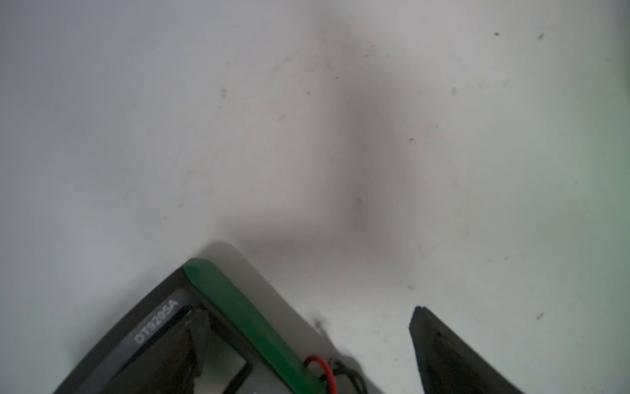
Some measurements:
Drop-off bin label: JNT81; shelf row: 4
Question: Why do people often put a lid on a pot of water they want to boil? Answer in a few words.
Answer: To keep the heat in

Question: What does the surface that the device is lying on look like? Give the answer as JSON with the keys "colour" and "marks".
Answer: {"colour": "white or pale grey", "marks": "small dark specks"}

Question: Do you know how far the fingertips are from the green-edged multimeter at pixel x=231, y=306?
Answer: The distance separating the green-edged multimeter at pixel x=231, y=306 from the fingertips is 0.038 m.

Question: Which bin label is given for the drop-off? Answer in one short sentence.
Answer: The drop-off bin label is JNT81.

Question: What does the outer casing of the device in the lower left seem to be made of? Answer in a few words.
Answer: Plastic, by the look of it

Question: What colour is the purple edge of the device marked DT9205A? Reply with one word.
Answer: Green

